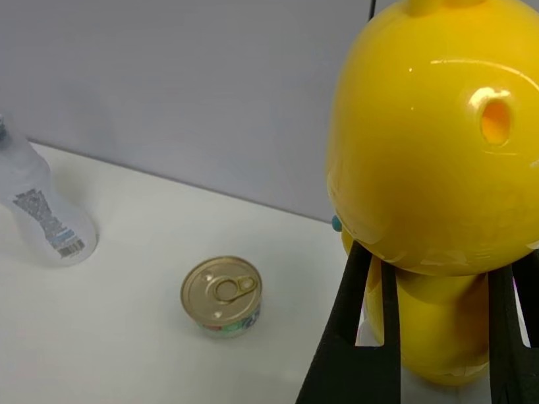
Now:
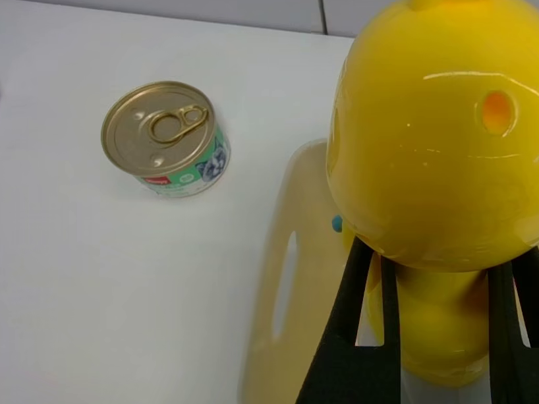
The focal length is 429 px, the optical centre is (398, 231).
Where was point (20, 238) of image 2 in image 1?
[93, 353]
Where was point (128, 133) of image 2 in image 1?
[199, 290]
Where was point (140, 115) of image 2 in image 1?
[209, 277]
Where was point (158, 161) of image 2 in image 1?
[217, 314]
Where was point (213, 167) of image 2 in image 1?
[251, 320]
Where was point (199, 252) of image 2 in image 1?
[228, 384]
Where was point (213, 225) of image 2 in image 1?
[241, 364]
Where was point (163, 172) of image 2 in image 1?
[221, 323]
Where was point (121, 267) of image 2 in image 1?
[166, 388]
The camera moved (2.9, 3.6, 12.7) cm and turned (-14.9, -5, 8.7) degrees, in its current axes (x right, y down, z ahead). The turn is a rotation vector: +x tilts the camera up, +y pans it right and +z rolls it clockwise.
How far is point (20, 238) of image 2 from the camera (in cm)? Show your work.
In image 1: (93, 353)
Lens distortion: too large to triangulate
Estimated depth ≈ 27.2 cm
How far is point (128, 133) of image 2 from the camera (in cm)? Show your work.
In image 1: (199, 290)
Lens distortion: small
Without the rotation = (199, 290) rotated by (14.9, 5, -8.7) degrees = (247, 204)
Shift in x = 247 - 128 = 119 px
Pixels from centre = 247 - 398 = -151 px
Depth = (focal length * move right - pixels from centre * move ahead) / shift = (429 * 2.9 - (-151) * 12.7) / 119 = (1244.1 - (-1917.7)) / 119 = 3161.8 / 119 = 26.6 cm
